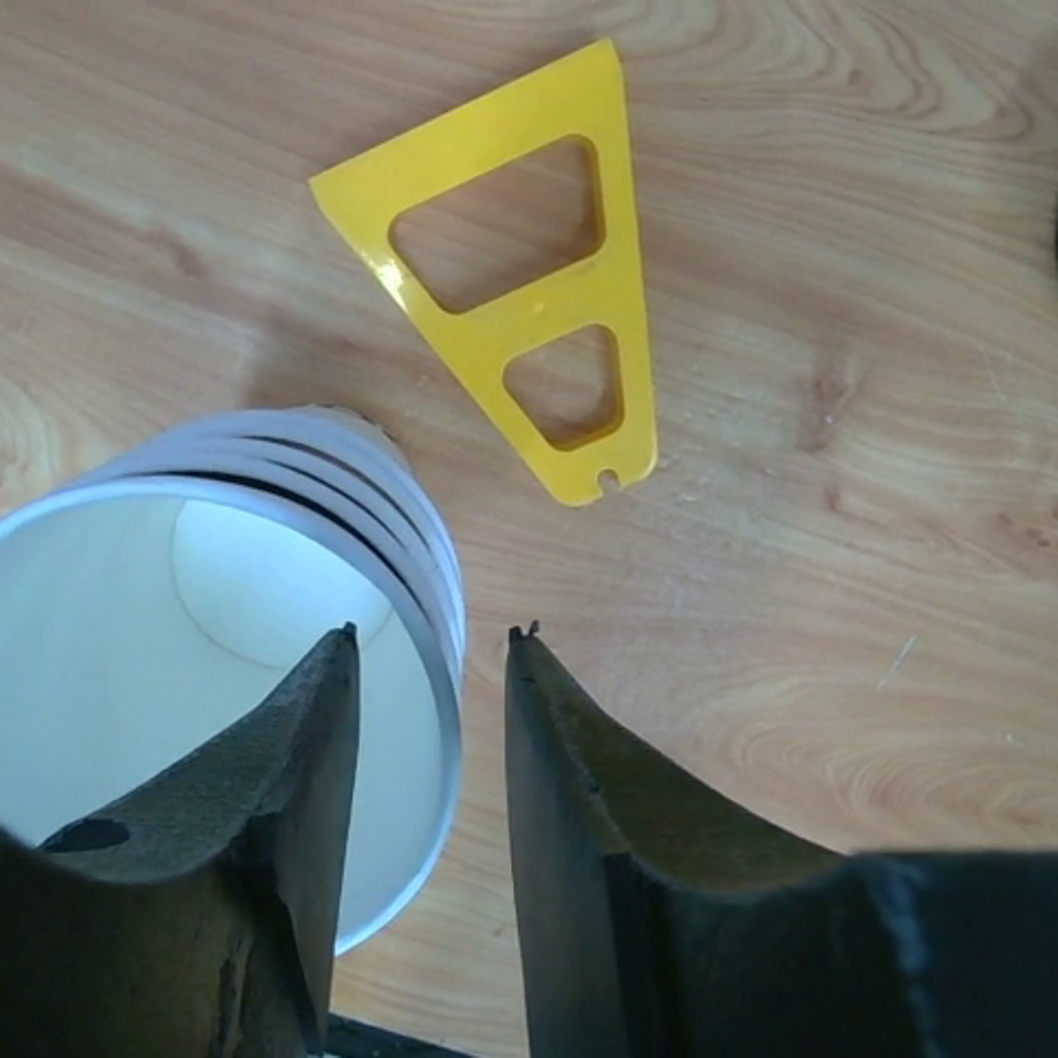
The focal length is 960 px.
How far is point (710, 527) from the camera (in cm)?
32.2
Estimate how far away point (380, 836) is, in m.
0.171
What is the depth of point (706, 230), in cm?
29.7
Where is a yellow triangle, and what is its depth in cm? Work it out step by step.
Position in the image: (563, 100)
Edges: (457, 108), (635, 482)
Apparent size = √((635 - 457)² + (482 - 108)²) = 414 px
Actual size ≈ 12.4 cm
Distance = focal length × actual size / apparent size = 960 × 12.4 / 414 = 28.8 cm
